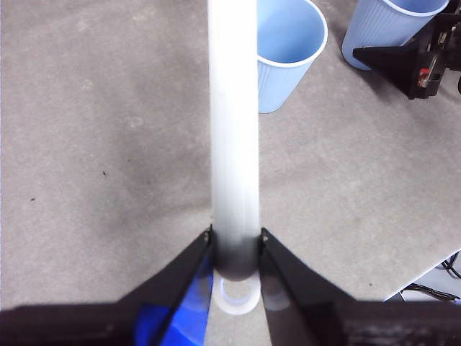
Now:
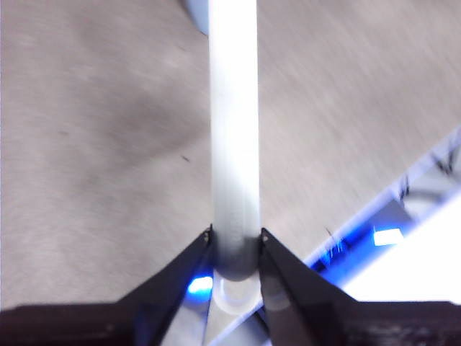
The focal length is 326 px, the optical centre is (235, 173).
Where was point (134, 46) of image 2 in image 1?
[185, 107]
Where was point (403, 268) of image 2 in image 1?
out of view
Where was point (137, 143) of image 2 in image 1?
[170, 195]
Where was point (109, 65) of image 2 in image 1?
[160, 120]
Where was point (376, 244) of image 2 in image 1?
hidden
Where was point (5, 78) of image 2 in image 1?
[63, 114]
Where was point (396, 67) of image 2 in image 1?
[419, 168]
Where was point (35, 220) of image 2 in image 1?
[60, 251]
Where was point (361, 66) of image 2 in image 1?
[387, 162]
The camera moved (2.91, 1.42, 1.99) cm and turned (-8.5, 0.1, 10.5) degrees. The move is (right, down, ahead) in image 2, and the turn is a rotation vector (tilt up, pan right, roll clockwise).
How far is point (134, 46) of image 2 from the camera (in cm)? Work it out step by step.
Same point in image 1: (185, 107)
Lens distortion: small
Corrected for the turn = (185, 107) rotated by (8.5, -0.1, -10.5) degrees = (166, 66)
Parallax in x = 166 - 134 = 32 px
Pixels from centre = 166 - 235 = -69 px
Depth = (focal length * move right - pixels from centre * move ahead) / parallax = (326 * 2.91 - (-69) * 1.99) / 32 = (948.66 - (-137.31)) / 32 = 1085.97 / 32 = 33.9 cm
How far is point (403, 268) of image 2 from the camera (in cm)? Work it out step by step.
Same point in image 1: out of view, so can't triangulate
Estimated depth: about 31.0 cm
